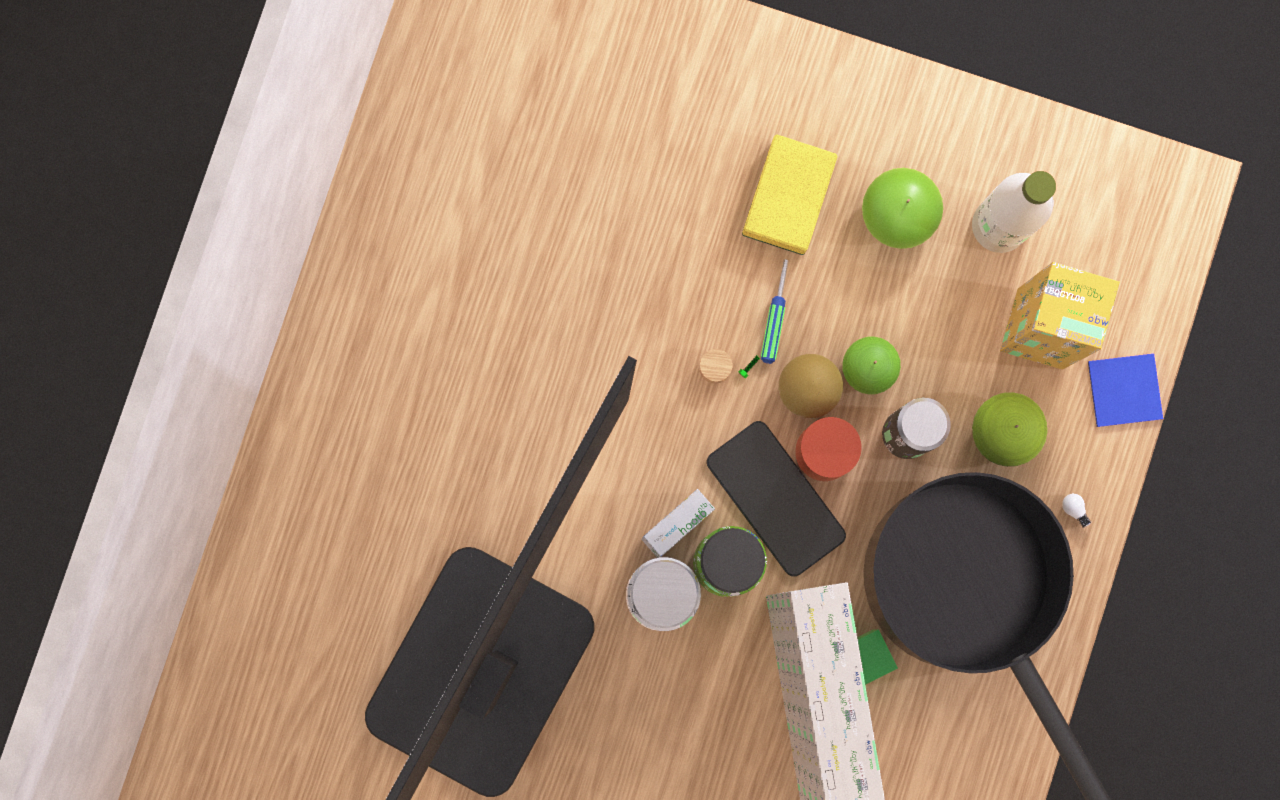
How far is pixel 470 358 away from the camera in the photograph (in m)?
2.581

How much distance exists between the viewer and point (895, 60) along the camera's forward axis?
2620mm

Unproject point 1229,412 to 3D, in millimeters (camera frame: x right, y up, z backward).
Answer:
(823, -17, -3449)

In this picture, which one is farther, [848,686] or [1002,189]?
[1002,189]

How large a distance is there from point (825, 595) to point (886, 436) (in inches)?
12.78

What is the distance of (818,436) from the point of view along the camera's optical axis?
251.3 centimetres

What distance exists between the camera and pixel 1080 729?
340.4 centimetres

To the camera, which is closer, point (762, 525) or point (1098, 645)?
point (762, 525)

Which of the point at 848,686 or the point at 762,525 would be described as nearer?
the point at 848,686

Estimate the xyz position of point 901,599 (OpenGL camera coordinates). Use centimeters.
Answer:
(27.1, -20.7, -256.5)

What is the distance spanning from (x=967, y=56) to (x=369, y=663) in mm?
1413

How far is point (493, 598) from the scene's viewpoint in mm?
2549

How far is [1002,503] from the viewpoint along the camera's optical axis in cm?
257.6

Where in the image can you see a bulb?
(1076,509)

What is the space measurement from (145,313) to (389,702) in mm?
1076

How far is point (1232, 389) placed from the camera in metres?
3.452

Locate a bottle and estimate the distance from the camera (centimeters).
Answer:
[1014,211], 244.0 centimeters

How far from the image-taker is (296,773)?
253.8cm

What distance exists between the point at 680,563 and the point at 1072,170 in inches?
23.60
